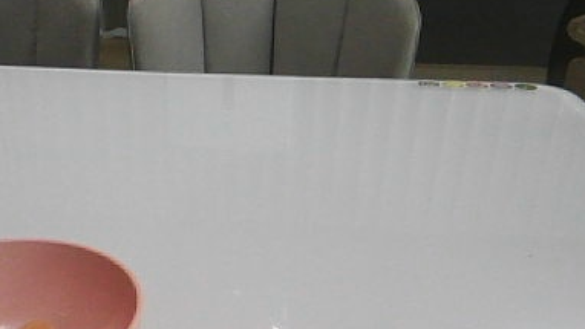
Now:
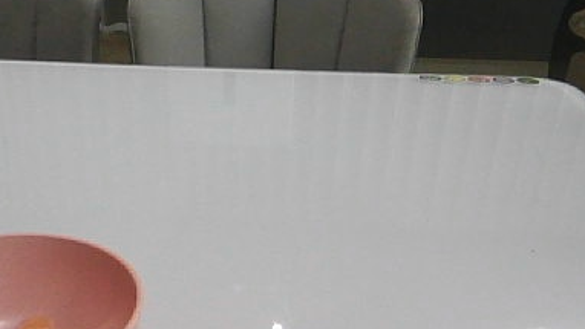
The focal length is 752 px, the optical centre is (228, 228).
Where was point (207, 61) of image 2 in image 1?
[206, 67]
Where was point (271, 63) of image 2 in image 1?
[270, 69]
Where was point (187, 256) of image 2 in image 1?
[187, 261]
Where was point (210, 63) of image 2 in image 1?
[209, 69]
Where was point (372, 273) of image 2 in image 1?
[372, 277]
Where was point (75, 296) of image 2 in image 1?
[76, 300]
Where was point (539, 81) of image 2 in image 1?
[537, 87]
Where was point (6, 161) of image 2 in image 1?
[7, 166]
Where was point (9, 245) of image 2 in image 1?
[10, 250]
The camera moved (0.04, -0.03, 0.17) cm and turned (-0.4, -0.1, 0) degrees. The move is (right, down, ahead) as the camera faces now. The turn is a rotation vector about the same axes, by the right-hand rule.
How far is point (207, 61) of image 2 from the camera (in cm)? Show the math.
In image 1: (206, 67)
Lens distortion: small
Without the rotation = (206, 67) rotated by (0.4, 0.1, 0) degrees = (207, 62)
Parallax in y = 62 - 61 = 1 px, too small to triangulate
Depth ≈ 129.7 cm
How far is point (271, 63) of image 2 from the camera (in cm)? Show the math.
In image 1: (270, 69)
Lens distortion: small
Without the rotation = (270, 69) rotated by (0.4, 0.1, 0) degrees = (271, 63)
Parallax in x = 271 - 271 = 0 px, too small to triangulate
Depth ≈ 132.5 cm
